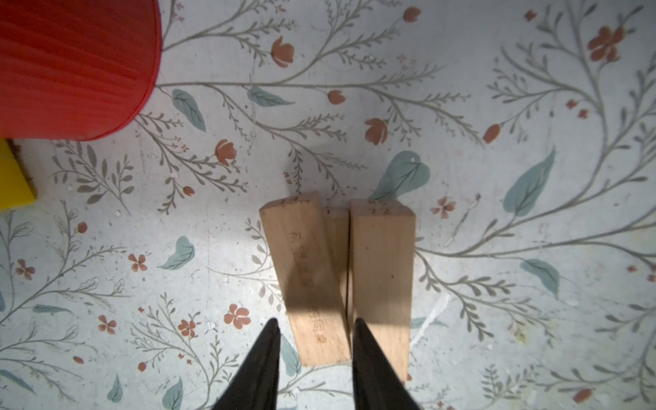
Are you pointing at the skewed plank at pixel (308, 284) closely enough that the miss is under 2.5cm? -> yes
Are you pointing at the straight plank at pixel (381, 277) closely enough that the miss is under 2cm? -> no
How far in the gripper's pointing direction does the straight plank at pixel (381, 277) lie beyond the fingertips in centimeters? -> 1
